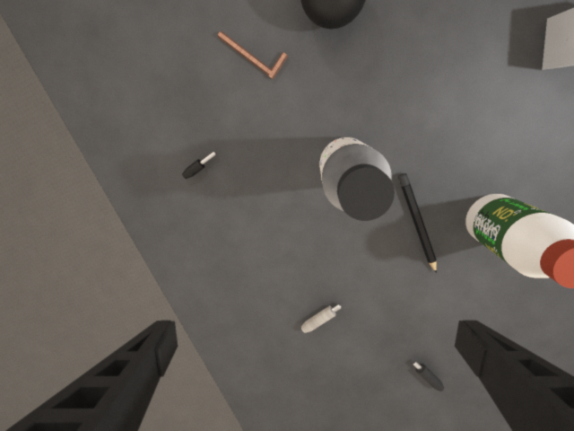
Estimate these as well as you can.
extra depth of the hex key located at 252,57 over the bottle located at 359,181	10.4 cm
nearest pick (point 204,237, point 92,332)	Point 204,237
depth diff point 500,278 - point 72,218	-105.9 cm
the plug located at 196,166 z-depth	30.5 cm
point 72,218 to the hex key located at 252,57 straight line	143.3 cm
